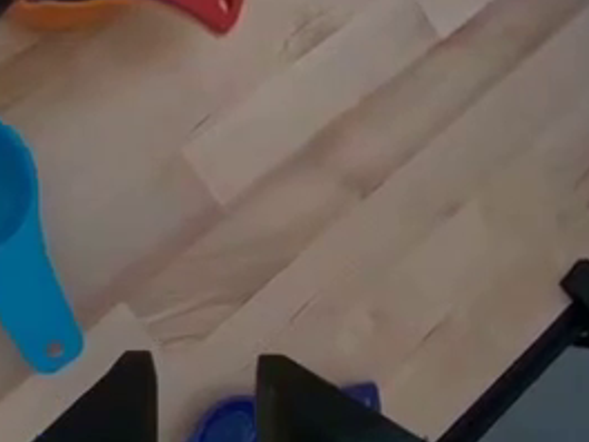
distance camera point x=117, y=429
7.3 cm, roughly.

Measure the straight-line distance from point x=41, y=320 to point x=117, y=429.
approx 28.7 cm

Give the 3D distance separating point x=516, y=157 and point x=393, y=106.
It's about 9.8 cm.

what is distance of point x=516, y=157 to the camera
That's 52.0 cm.

Tell me how far into the scene point x=387, y=168 sits, measured from the camera.
The camera is 47.3 cm from point x=387, y=168.

Work out how far point x=547, y=353 is from the camera's viewpoint.
52.0 cm, roughly.

Is the separation between point x=393, y=106 and the camera under 100 cm? Yes or no?
yes

